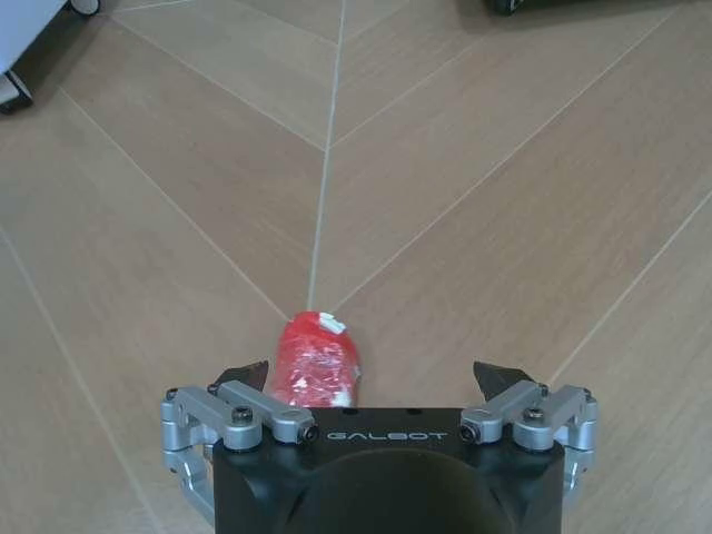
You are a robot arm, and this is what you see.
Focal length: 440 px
<question>Can you tell how far the red can at pixel x=314, y=363 is from the camera? (in inches)</question>
<answer>10.2 inches</answer>
<question>The floor at pixel x=468, y=200 and the spot at pixel x=187, y=343: distance? (in inches)</question>
<answer>9.9 inches</answer>
<question>Depth to the spot at pixel x=685, y=152, please. (in inches)</question>
<answer>14.2 inches</answer>
